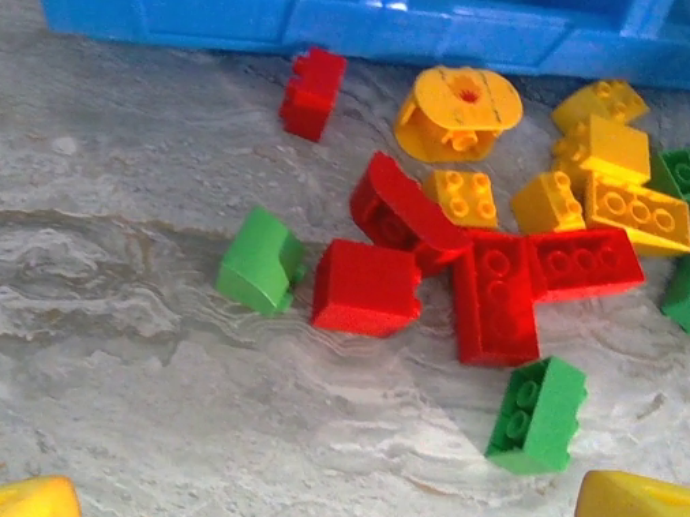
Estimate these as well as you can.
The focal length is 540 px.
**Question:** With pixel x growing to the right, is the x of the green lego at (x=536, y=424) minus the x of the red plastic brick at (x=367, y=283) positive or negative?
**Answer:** positive

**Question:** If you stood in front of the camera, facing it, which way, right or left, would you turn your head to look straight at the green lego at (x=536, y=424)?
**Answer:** left

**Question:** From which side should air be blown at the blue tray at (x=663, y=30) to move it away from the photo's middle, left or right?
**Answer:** left

